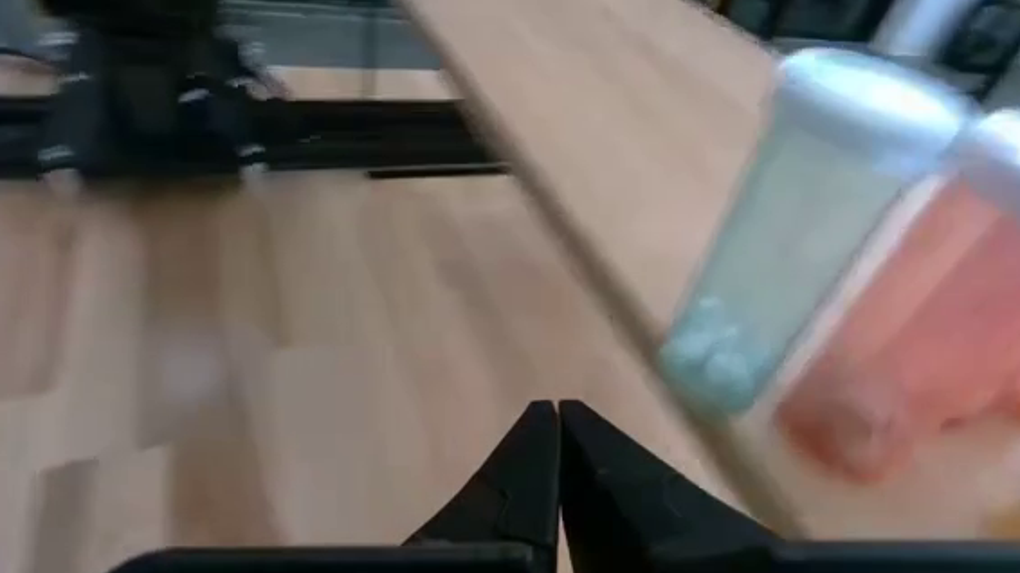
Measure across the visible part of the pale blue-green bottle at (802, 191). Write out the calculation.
Real size ~ 6.9 cm
Opposite edges: (666, 378), (895, 65)
Size in pixels = sqrt((895 - 666)**2 + (378 - 65)**2) = 388 px
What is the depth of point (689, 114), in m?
0.23
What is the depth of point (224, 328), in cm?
29.5
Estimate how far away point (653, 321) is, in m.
0.13
